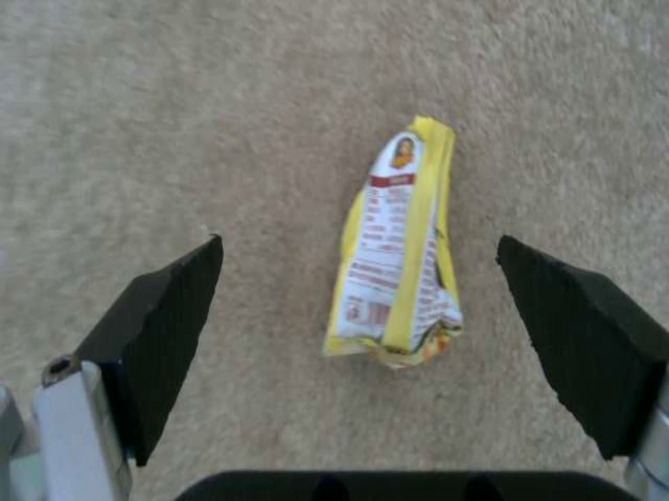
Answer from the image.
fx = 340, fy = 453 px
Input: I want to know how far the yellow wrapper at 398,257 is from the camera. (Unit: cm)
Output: 15.8
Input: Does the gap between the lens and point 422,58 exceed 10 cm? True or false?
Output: True.
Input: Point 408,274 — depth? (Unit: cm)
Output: 15.5
